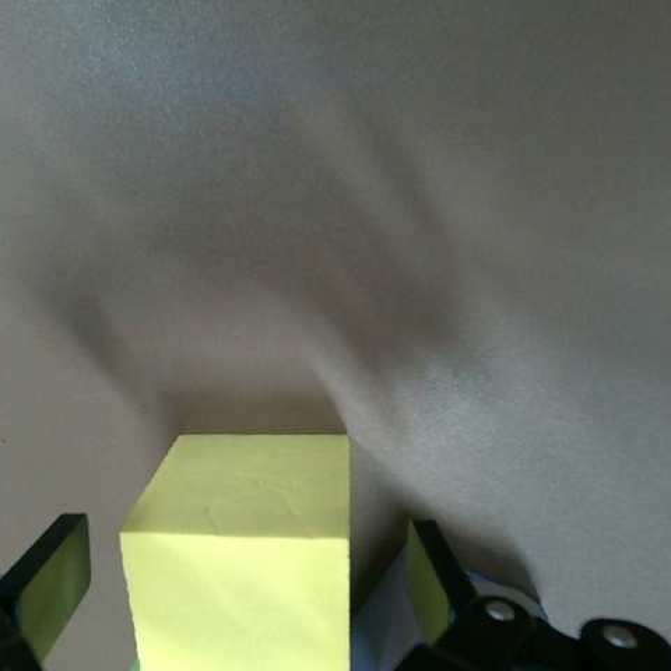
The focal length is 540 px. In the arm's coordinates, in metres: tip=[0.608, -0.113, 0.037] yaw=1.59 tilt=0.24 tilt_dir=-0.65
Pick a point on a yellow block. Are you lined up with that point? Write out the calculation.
Yellow block: at (234, 537)
Where the gripper would land: (250, 546)
Error right in the picture ≈ -0.002 m
Error up in the picture ≈ 0.012 m
Picture right, in the arm's axes = (cos(yaw), sin(yaw)) = (cos(1.59), sin(1.59)) = (-0.019, 1.000)
Picture up, in the arm's axes = (-sin(yaw), cos(yaw)) = (-1.000, -0.019)
Move = error right × picture right + error up × picture up = -0.002 × (-0.019, 1.000) + 0.012 × (-1.000, -0.019) = (-0.012, -0.002) m
Target = tip + move = (0.608, -0.113) + (-0.012, -0.002) = (0.596, -0.115) m
Length of the move = √((-0.012)² + (-0.002)²) = 0.012 m
Lined up (within 0.02 m)? 0.012 < 0.02, so yes
